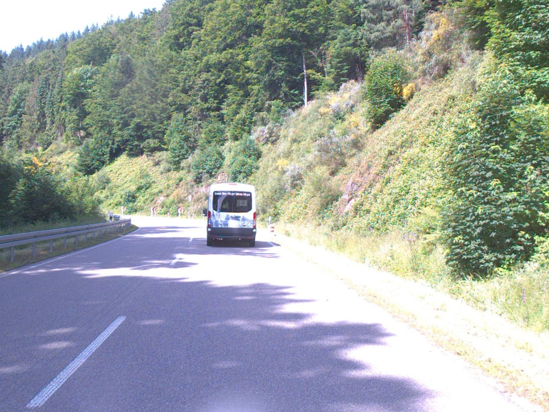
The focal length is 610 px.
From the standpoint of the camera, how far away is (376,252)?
65.9ft

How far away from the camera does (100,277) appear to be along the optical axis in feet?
44.2

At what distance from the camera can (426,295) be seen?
10.7 meters

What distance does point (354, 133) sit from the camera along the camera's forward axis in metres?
37.8

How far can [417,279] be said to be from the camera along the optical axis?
1482cm

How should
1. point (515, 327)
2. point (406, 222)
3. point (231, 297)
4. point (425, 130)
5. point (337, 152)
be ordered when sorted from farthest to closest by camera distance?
point (337, 152) → point (425, 130) → point (406, 222) → point (231, 297) → point (515, 327)

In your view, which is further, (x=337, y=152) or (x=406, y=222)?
(x=337, y=152)

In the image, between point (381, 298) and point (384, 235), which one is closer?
point (381, 298)

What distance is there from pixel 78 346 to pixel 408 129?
26.0 meters

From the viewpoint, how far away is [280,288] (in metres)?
11.8

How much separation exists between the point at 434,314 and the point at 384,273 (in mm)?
6226

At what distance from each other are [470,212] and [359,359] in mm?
6766

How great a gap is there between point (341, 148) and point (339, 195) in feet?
16.7

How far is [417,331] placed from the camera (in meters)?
8.02

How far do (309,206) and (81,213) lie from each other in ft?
63.4

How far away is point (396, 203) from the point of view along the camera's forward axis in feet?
75.7

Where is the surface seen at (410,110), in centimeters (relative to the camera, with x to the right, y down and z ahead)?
(826, -556, 3747)

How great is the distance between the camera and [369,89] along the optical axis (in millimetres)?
41394

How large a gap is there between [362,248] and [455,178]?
287 inches

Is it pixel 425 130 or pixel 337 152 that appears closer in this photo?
pixel 425 130

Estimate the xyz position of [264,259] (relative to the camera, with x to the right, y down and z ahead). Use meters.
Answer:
(-0.32, 1.57, 18.95)

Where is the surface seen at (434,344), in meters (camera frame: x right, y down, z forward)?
(1.83, 1.51, 7.06)

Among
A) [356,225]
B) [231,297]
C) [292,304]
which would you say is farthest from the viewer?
[356,225]
